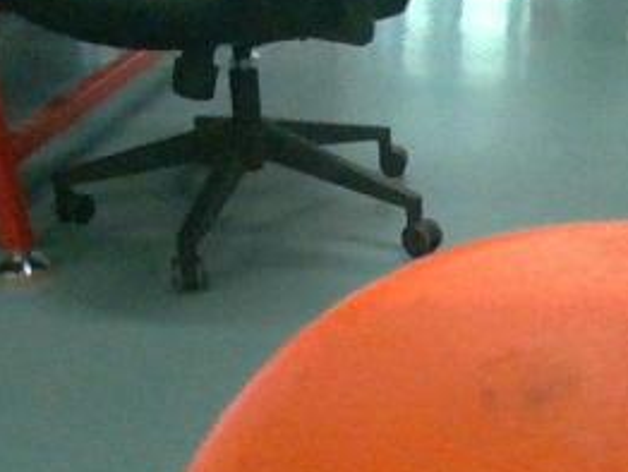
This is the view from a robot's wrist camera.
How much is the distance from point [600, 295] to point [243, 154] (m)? 1.55
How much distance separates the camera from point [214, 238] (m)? 1.66
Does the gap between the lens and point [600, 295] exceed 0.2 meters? No.
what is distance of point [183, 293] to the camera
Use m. 1.47
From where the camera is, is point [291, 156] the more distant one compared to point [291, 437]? Yes.
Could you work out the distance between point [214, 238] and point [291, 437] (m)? 1.59
